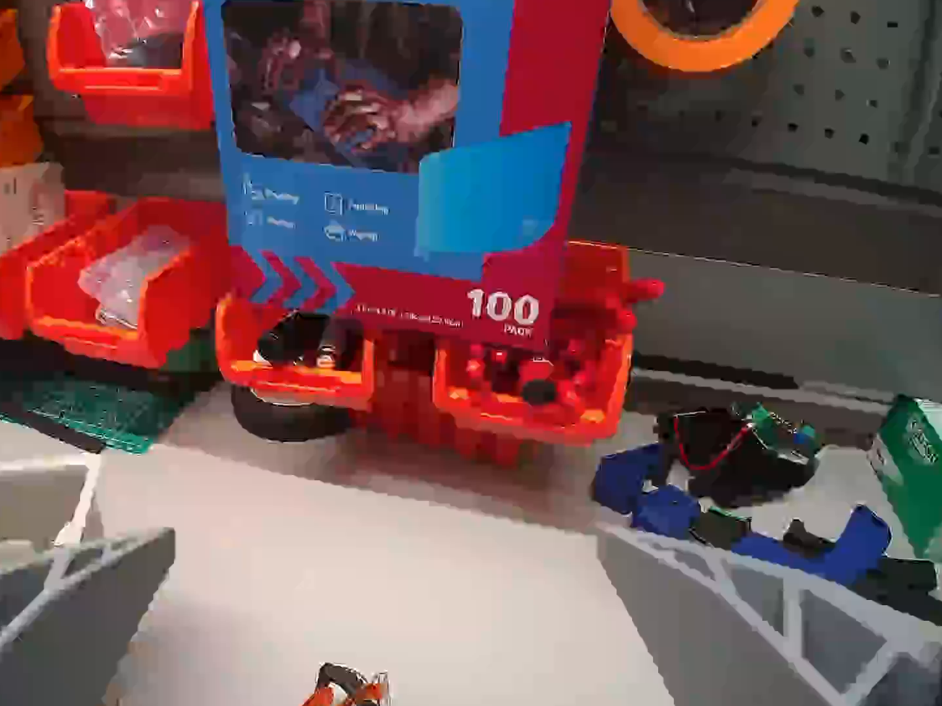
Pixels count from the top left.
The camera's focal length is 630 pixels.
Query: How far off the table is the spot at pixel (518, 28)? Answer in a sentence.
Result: It's 306 millimeters up.
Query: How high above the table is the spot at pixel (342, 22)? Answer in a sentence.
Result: Its height is 307 millimeters.
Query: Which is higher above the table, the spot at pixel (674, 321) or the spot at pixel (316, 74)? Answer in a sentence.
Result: It's the spot at pixel (316, 74).
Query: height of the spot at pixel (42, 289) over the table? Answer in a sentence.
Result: It's 135 millimeters up.
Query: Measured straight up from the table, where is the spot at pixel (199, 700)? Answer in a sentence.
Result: It's 0 millimeters up.
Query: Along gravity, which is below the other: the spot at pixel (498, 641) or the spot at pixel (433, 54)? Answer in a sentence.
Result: The spot at pixel (498, 641) is lower.
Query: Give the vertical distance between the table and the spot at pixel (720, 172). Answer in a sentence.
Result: It's 211 millimeters up.
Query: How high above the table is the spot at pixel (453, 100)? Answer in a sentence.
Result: It's 276 millimeters up.
